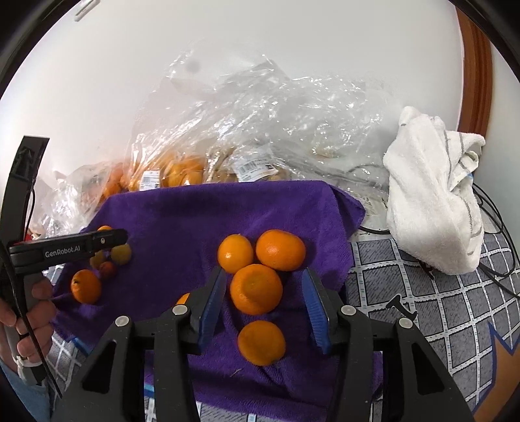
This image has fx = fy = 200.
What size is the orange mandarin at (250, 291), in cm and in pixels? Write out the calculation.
Physical size ≈ 3.9 cm
Opposite edges: (231, 297), (281, 282)
Apparent size = √((281 - 231)² + (297 - 282)²) = 52 px
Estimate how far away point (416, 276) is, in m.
0.145
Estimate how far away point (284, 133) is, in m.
0.264
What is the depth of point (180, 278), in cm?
17.9
